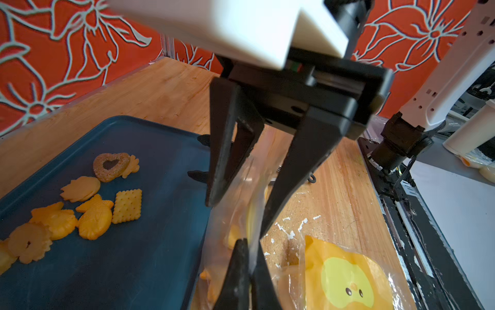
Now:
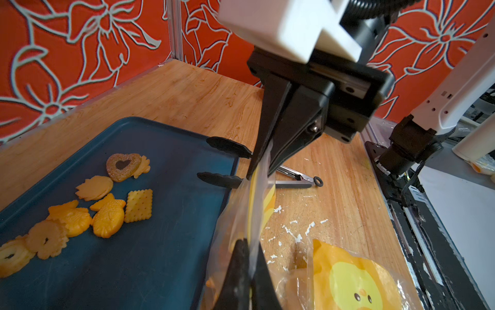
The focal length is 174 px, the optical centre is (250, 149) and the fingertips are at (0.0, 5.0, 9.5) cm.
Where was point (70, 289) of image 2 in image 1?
[54, 293]
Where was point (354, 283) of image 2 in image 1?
[345, 278]
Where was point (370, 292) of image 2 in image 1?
[361, 286]
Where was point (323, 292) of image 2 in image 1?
[314, 287]
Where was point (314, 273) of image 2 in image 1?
[305, 269]
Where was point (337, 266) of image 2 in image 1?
[328, 262]
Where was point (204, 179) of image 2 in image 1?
[195, 178]
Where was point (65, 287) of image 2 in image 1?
[49, 292]
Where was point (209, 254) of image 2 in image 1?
[202, 252]
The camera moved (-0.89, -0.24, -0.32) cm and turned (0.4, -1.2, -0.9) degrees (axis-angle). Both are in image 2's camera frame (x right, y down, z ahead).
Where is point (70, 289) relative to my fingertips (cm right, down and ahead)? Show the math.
Same point in image 1: (54, 293)
Lens distortion: small
Without the rotation = (54, 293) rotated by (-0.4, 1.2, 0.9) degrees = (59, 289)
Shift in x = 59 - 70 = -11 px
Pixels from centre = 59 - 250 = -191 px
Depth = (focal length × move right - pixels from centre × move ahead) / shift = (174 × (-0.89) - (-191) × (-0.32)) / (-11) = (-154.86 - 61.12) / (-11) = -215.98 / (-11) = 19.6 cm
Right of the camera ≈ -20.3 cm
Down from the camera ≈ 14.7 cm
From the fingertips = (right, down, depth) - fingertips = (-20.3, 14.7, 19.6) - (0.0, 5.0, 9.5) = (-20.3, 9.7, 10.1) cm
Is that point where the fingertips would close? no
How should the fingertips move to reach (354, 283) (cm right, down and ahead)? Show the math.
Same point in image 1: (345, 278)
Lens distortion: small
Without the rotation = (345, 278) rotated by (-0.4, 1.2, 0.9) degrees = (348, 283)
Shift in x = 348 - 354 = -6 px, too small to triangulate
Depth by eye ≈ 22.2 cm
Right of the camera ≈ 13.2 cm
Down from the camera ≈ 16.1 cm
From the fingertips = (right, down, depth) - fingertips = (13.2, 16.1, 22.2) - (0.0, 5.0, 9.5) = (13.2, 11.1, 12.7) cm
Is that point where the fingertips would close? no
